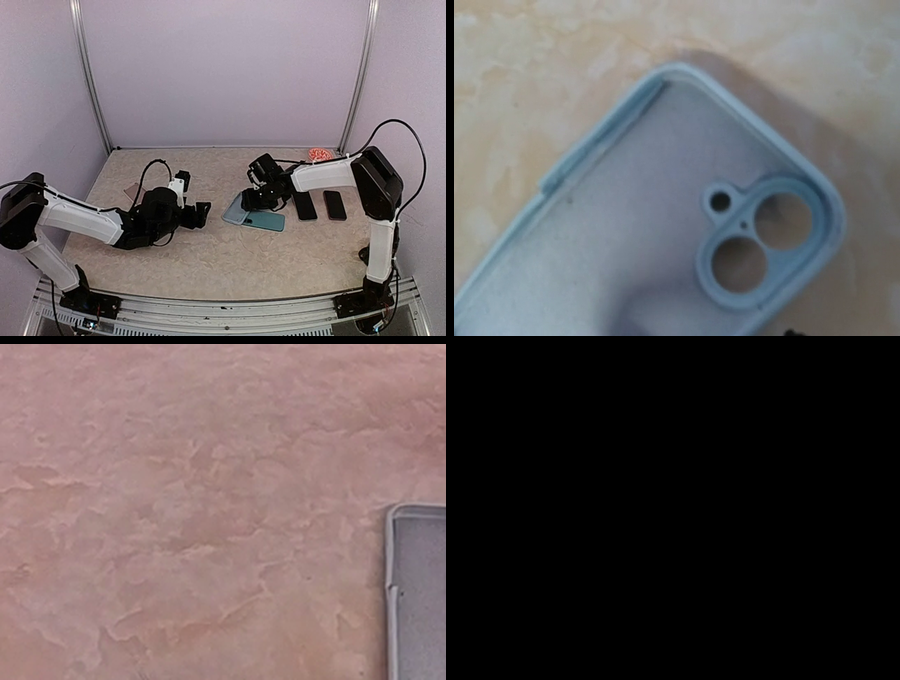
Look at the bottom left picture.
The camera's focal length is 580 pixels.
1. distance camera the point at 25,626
I'd say 0.257 metres.
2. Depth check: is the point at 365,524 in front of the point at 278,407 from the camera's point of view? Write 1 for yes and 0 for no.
1
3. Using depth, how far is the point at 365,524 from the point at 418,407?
It's about 0.130 metres.
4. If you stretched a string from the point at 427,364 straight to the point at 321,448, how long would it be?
0.154 metres
